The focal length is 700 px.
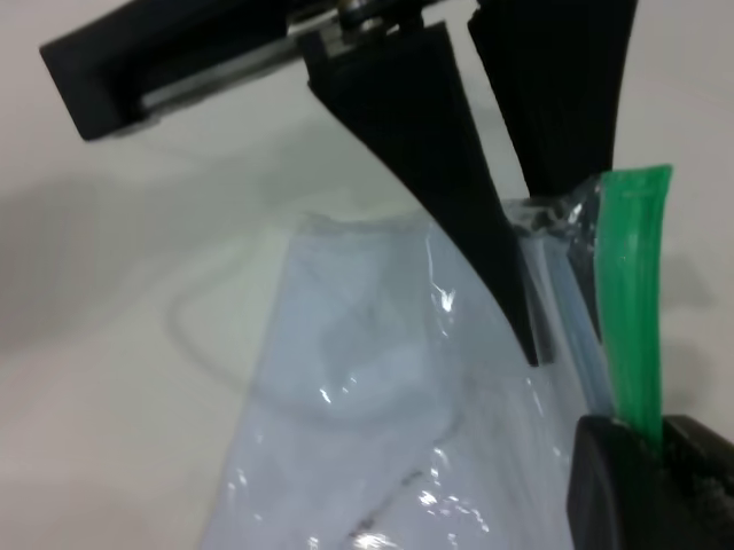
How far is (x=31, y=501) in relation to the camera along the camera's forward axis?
0.30 m

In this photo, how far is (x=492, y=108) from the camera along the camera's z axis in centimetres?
34.9

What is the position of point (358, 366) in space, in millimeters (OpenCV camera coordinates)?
(-1, 37, 300)

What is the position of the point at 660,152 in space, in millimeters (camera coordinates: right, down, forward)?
(132, -57, 311)

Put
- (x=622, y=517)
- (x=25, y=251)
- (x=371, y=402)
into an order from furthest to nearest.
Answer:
(x=25, y=251) → (x=371, y=402) → (x=622, y=517)

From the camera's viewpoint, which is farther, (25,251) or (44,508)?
(25,251)

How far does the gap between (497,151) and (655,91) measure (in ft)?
0.25

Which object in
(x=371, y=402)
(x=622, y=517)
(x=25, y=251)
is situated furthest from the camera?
(x=25, y=251)

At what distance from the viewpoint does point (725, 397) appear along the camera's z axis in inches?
9.98

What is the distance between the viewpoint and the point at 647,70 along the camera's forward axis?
1.096 ft

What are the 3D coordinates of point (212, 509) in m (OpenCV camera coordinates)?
(-0.059, 0.092, 0.281)

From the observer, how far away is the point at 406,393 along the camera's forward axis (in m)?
0.29

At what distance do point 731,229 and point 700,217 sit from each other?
0.01 metres

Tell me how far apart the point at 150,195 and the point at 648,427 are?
1.013 ft

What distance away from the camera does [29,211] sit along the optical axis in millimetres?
388

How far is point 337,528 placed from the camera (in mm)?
268

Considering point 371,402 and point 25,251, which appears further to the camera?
point 25,251

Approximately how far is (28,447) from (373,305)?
0.17 m

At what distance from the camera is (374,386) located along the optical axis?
0.961 ft

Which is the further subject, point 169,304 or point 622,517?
point 169,304

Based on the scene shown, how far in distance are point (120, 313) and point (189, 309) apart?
3.6cm

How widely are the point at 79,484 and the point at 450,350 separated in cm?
16.7

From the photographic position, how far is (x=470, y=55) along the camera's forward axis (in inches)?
14.62
